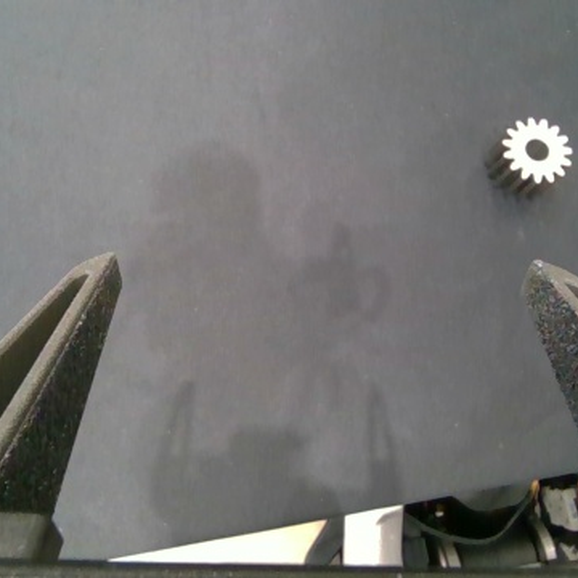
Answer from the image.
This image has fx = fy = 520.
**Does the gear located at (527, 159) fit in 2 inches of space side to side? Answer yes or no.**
Yes

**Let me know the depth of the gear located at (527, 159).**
The distance from the camera to the gear located at (527, 159) is 12.2 inches.

